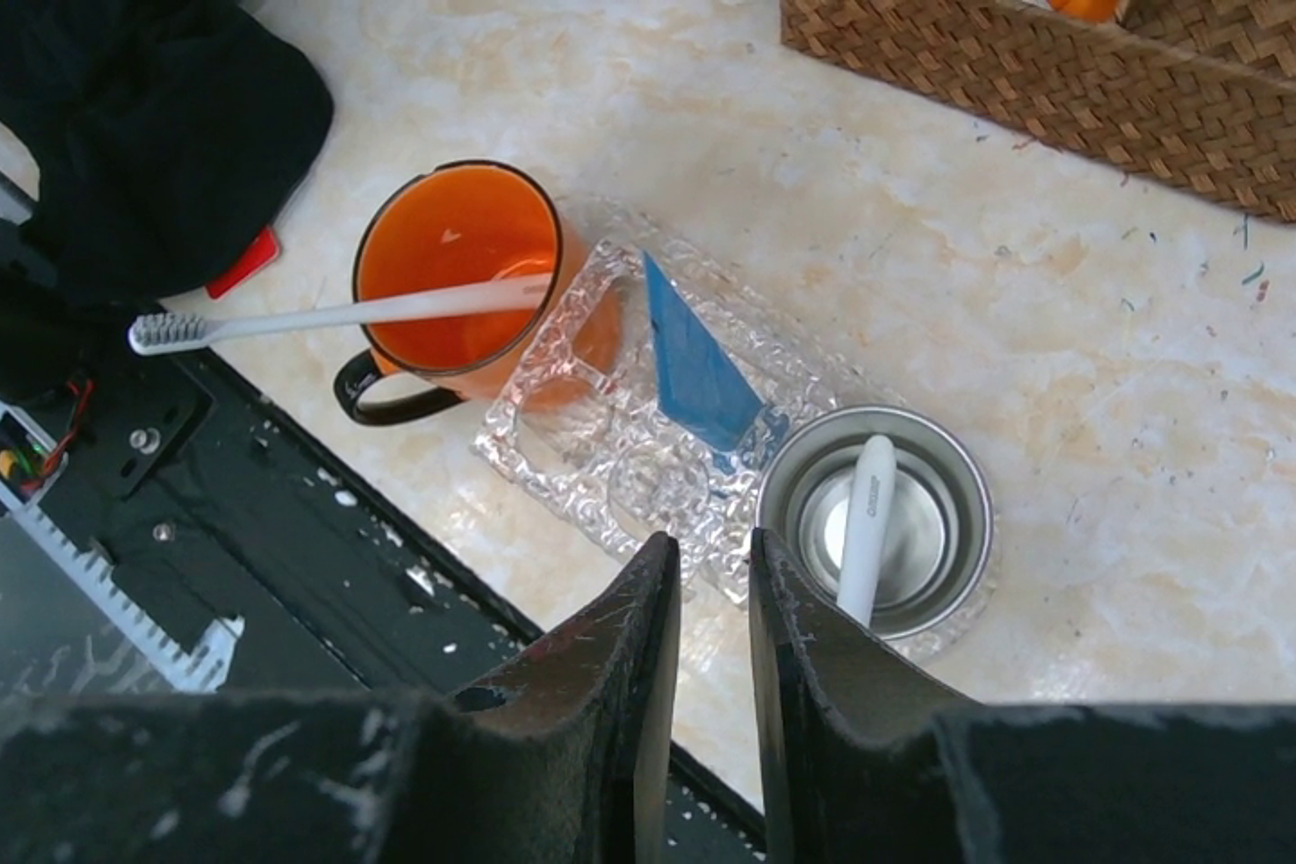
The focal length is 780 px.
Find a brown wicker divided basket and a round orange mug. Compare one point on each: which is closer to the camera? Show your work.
Brown wicker divided basket: pixel (1241, 98), depth ≈ 28.0 cm
Round orange mug: pixel (467, 229), depth ≈ 34.2 cm
Compare the depths: 28.0 < 34.2
Closer to the camera: brown wicker divided basket
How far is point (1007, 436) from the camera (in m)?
0.340
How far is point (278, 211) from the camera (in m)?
0.428
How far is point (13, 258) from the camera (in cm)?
44.0
